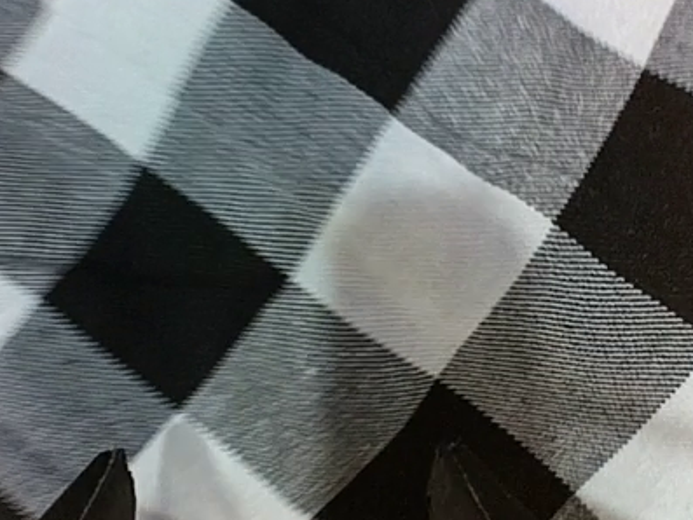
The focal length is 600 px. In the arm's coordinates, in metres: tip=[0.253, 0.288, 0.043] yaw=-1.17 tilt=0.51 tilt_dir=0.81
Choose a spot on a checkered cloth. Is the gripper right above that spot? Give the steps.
Checkered cloth: at (266, 124)
Where the gripper would land: (296, 450)
Gap right in the picture ≈ -0.006 m
Gap up in the picture ≈ 0.063 m
Picture right, in the arm's axes = (cos(yaw), sin(yaw)) = (cos(-1.17), sin(-1.17)) = (0.390, -0.921)
Picture up, in the arm's axes = (-sin(yaw), cos(yaw)) = (0.921, 0.390)
Move = gap right · picture right + gap up · picture up = -0.006 · (0.390, -0.921) + 0.063 · (0.921, 0.390) = (0.056, 0.030) m
New position = tip + move = (0.253, 0.288) + (0.056, 0.030) = (0.309, 0.318) m
Distance to move = √(0.056² + 0.030²) = 0.064 m
Lined up (within 0.02 m)? 0.064 ≥ 0.02, so no
